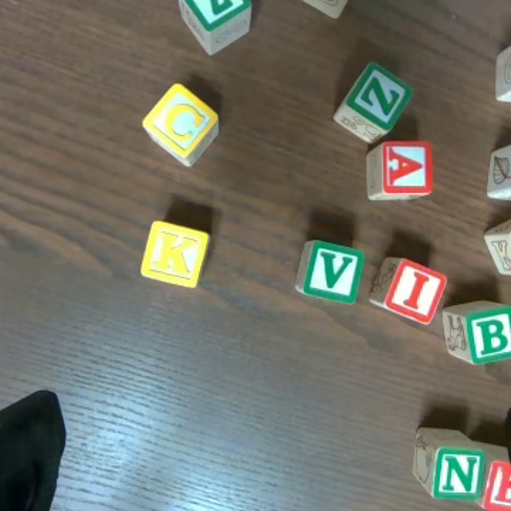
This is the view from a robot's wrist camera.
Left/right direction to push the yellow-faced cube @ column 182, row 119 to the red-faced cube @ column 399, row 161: right.
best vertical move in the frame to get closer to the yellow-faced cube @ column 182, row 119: up
